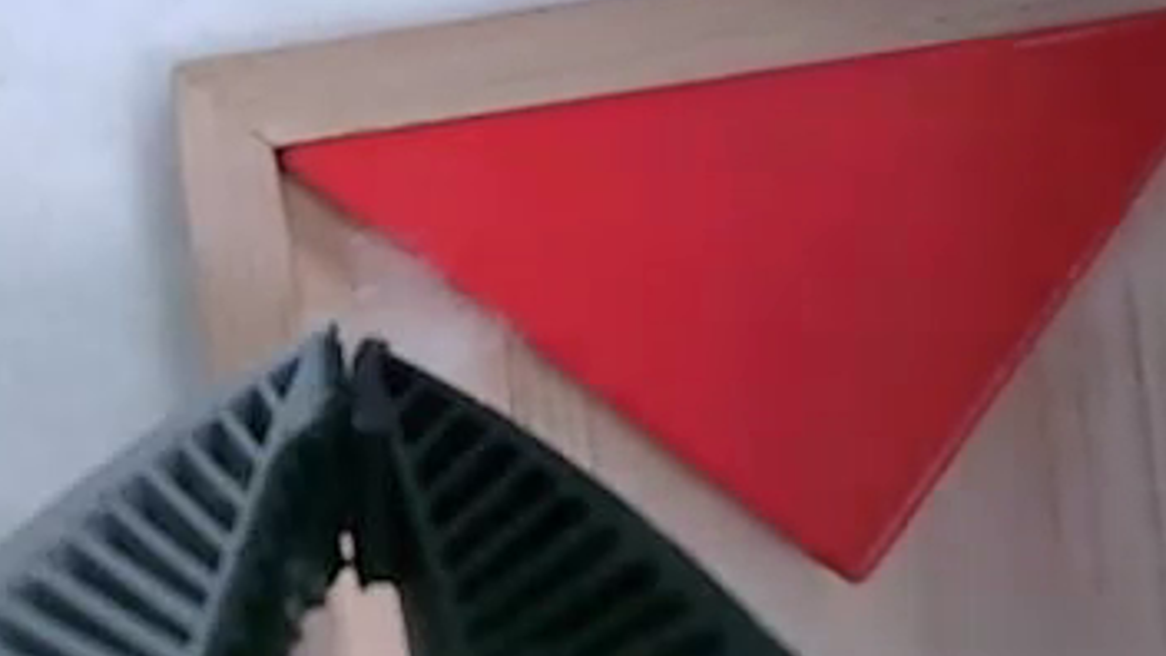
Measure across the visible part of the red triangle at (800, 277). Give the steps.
Real size ≈ 4.9 cm
Opposite edges: (770, 74), (846, 576)
Size in pixels = √((846 - 770)² + (576 - 74)²) = 508 px
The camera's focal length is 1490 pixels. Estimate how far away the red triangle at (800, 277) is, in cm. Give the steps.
Depth = focal length × real size / size in pixels = 1490 × 4.9 / 508 = 14.4 cm
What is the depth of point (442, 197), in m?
0.148
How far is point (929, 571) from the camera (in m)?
0.148
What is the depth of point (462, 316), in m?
0.152
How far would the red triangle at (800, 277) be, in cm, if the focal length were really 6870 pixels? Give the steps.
Depth = focal length × real size / size in pixels = 6870 × 4.9 / 508 = 66.3 cm
